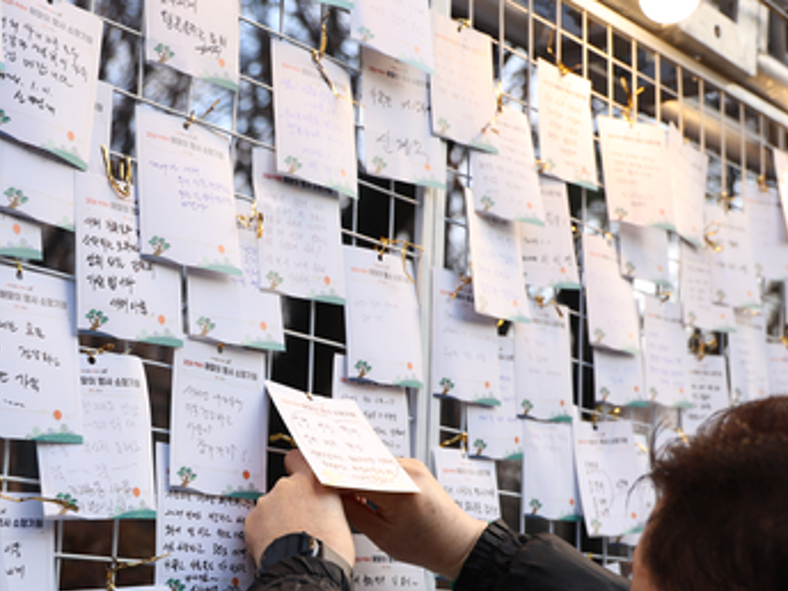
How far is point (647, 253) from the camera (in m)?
1.631
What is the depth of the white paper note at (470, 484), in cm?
132.0
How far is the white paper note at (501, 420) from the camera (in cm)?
139.2
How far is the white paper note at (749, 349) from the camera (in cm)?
183.0
